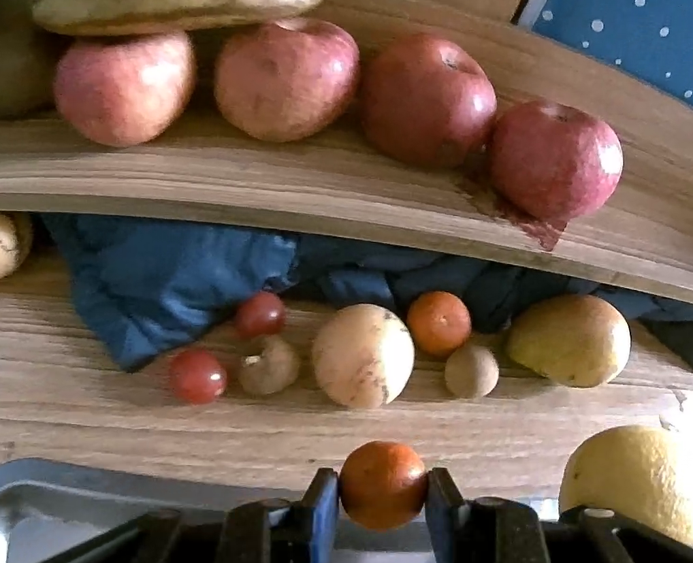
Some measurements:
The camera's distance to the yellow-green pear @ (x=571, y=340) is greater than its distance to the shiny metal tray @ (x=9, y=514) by 8.4 cm.
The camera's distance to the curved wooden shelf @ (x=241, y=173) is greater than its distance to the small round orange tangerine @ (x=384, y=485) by 9.5 cm.
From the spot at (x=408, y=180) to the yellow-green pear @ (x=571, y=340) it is 11.6 cm.
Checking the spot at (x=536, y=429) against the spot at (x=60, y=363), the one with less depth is the spot at (x=60, y=363).
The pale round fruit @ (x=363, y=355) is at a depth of 21.3 cm.
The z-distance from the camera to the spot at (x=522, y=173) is 22.8 cm.
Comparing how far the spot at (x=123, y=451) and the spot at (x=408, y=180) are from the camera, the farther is the spot at (x=408, y=180).
